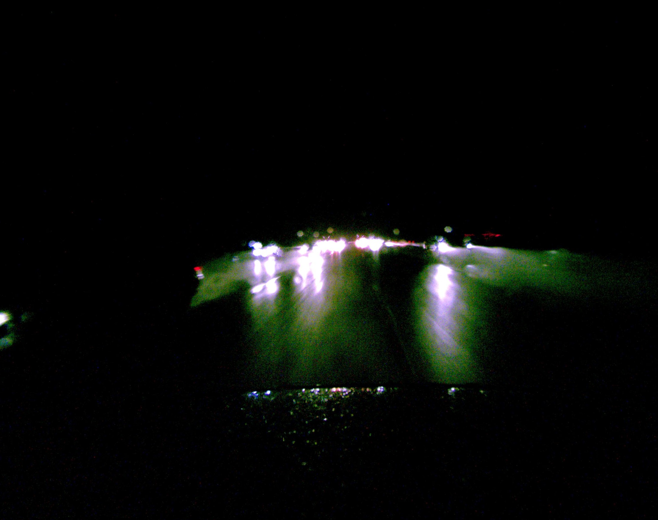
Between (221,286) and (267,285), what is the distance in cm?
175

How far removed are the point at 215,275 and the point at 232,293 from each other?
6354mm

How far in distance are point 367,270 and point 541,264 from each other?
345 inches

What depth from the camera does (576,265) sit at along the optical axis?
11570 millimetres

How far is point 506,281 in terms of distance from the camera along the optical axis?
9749 mm

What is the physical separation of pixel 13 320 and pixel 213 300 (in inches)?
190

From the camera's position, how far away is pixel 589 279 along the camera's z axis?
31.5ft

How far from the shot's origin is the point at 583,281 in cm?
916

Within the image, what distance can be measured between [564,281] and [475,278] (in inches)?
108

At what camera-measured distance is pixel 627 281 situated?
895 centimetres

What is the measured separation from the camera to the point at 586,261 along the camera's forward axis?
11.1 metres

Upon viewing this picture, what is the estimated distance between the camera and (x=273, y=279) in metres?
12.9

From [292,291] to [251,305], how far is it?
1.95m

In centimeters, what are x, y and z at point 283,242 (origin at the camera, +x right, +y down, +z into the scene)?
(-1197, -477, 7444)

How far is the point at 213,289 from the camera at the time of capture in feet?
35.9

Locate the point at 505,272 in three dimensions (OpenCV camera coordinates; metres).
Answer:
(7.69, 0.50, 12.11)

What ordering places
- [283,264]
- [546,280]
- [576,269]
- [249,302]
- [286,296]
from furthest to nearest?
[283,264] > [576,269] > [546,280] > [286,296] > [249,302]

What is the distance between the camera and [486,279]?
33.4ft

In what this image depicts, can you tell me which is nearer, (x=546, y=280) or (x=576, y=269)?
(x=546, y=280)

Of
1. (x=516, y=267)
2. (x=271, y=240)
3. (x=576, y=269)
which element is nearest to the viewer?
(x=576, y=269)

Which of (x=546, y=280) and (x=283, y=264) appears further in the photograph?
(x=283, y=264)

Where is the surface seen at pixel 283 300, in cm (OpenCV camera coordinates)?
(-132, 112, 834)

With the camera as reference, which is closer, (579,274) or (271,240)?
(579,274)
